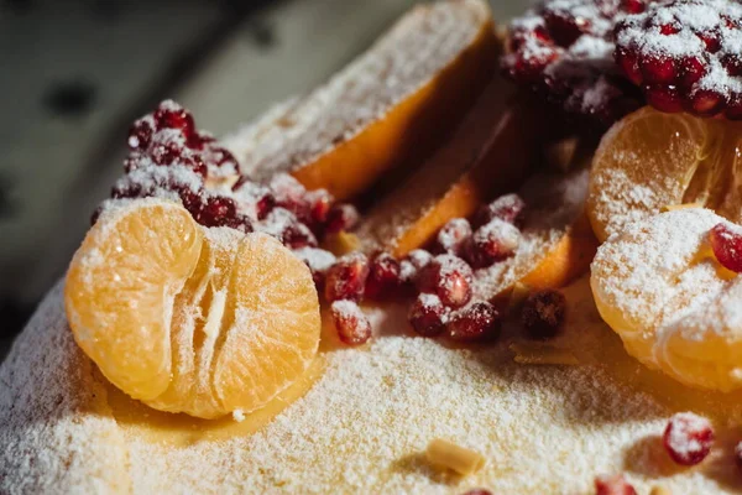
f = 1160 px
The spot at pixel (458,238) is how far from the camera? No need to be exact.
23 cm
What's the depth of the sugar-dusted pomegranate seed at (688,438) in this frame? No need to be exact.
18 cm
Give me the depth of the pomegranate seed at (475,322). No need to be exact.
21 cm
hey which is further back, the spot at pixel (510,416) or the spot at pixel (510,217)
the spot at pixel (510,217)
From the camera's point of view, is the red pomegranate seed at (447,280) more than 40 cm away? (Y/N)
N
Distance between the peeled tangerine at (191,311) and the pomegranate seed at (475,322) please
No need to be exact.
5 cm
